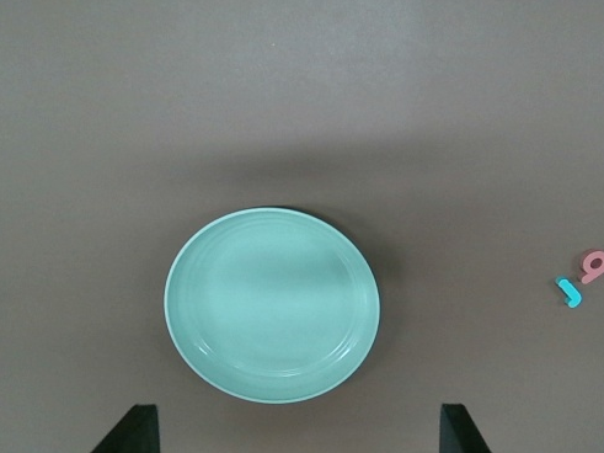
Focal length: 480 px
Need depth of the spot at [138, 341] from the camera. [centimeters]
48.5
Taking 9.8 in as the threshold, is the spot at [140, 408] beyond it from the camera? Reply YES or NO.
NO
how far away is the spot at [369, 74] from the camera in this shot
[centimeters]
40.6
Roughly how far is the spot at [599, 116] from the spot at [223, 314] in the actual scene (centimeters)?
38.9
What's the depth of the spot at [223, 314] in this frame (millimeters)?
467
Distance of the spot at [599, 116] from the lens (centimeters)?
40.3
